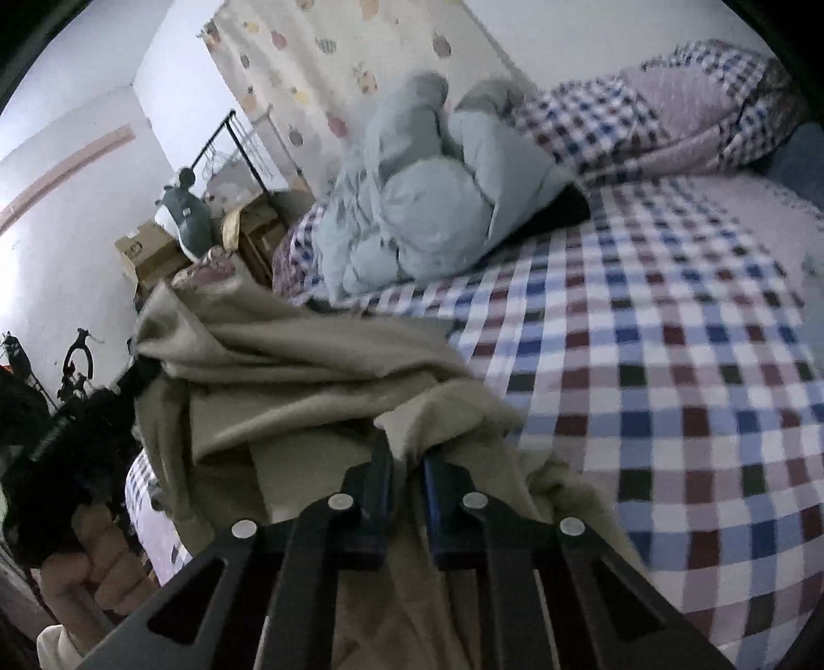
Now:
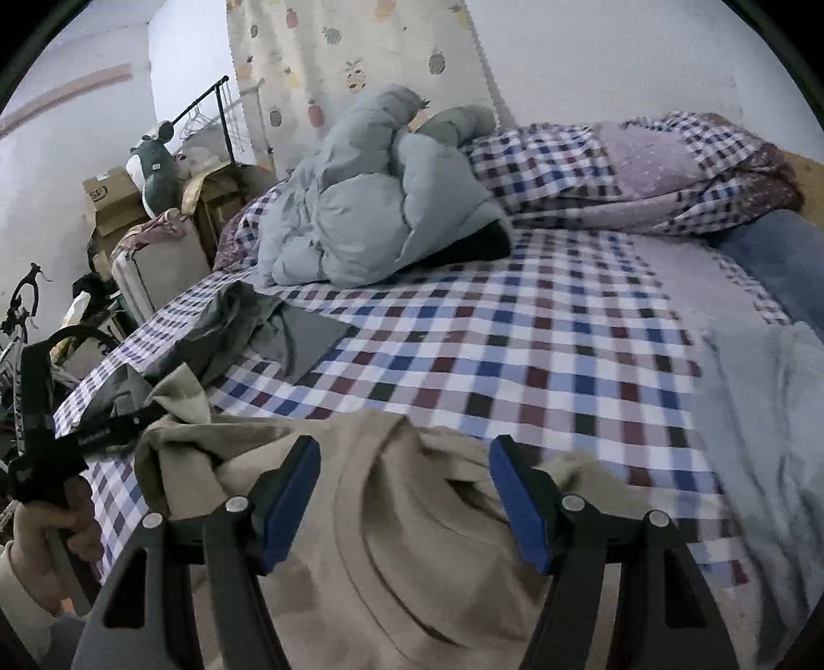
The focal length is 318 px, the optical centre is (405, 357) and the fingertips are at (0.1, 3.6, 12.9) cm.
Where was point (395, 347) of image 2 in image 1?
[515, 332]
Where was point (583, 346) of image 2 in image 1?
[701, 295]
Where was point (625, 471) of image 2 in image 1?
[776, 415]
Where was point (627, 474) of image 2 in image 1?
[779, 418]
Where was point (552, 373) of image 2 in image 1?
[685, 328]
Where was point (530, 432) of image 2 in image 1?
[689, 393]
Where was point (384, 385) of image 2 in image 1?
[521, 375]
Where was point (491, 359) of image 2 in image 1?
[623, 325]
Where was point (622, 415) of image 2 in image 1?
[758, 358]
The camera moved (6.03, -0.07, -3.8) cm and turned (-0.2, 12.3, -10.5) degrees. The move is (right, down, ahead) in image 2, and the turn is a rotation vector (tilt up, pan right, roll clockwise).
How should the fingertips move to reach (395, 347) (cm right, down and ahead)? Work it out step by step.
In image 1: (515, 332)
Lens distortion: too large to triangulate
Depth ≈ 36.9 cm
Right of the camera = (x - centre x) · depth / focal length = (395 - 405) · 36.9 / 318 = -1.2 cm
Down from the camera = (y - centre y) · depth / focal length = (347 - 357) · 36.9 / 318 = -1.2 cm
Offset = (right, down, depth) - fingertips = (-1.2, -1.2, 36.9) - (0.1, 3.6, 12.9) = (-1.3, -4.8, 24.0) cm
Between the fingers? no
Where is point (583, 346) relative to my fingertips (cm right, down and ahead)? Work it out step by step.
In image 1: (701, 295)
Lens distortion: too large to triangulate
Depth ≈ 30.7 cm
Right of the camera ≈ 19.3 cm
Down from the camera ≈ -1.2 cm
Offset = (right, down, depth) - fingertips = (19.3, -1.2, 30.7) - (0.1, 3.6, 12.9) = (19.2, -4.8, 17.8) cm
Between the fingers? no
